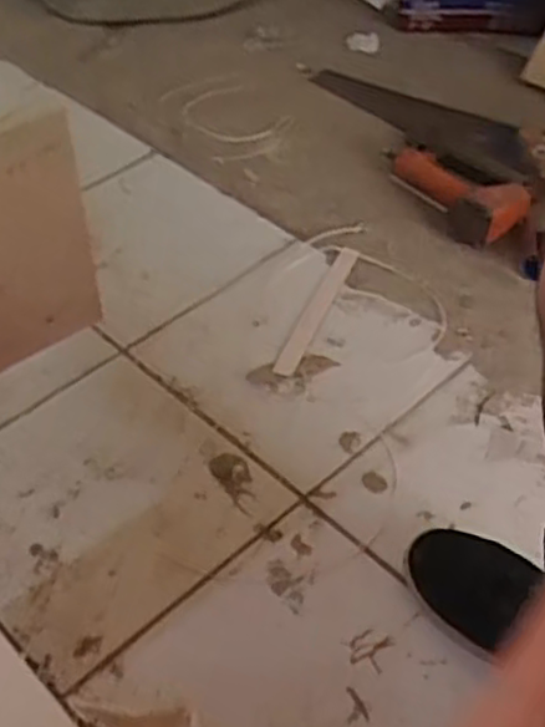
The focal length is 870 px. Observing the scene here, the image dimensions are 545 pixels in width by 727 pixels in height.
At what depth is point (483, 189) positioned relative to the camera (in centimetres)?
114.7

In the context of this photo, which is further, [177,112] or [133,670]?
[177,112]

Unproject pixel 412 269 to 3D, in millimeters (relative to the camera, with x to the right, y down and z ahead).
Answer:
(179, -119, 1119)

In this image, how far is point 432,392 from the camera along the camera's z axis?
3.197ft

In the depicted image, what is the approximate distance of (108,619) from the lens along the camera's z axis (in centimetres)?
78.7

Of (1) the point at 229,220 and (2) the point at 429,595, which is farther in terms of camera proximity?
(1) the point at 229,220

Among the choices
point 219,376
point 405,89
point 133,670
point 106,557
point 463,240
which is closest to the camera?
point 133,670

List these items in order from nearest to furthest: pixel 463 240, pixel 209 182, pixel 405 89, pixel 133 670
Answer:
1. pixel 133 670
2. pixel 463 240
3. pixel 209 182
4. pixel 405 89

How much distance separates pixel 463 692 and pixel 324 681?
0.120 metres

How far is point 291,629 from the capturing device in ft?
2.568

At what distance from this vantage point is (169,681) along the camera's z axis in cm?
73.4

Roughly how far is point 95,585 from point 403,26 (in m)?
1.187

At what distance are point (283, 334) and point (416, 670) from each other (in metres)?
0.435

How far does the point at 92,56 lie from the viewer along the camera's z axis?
64.22 inches

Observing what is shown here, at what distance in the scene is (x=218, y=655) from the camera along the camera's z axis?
2.489 ft

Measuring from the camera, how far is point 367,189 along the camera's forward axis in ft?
3.941

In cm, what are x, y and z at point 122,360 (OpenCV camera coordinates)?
(-17.7, -0.3, 102.0)

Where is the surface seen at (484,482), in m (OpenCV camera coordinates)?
(0.218, 0.122, 0.890)

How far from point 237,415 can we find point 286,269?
0.863 feet

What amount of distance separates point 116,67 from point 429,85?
586 mm

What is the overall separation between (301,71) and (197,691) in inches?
42.74

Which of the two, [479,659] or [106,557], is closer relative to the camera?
[479,659]

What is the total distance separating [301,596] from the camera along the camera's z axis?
806 mm
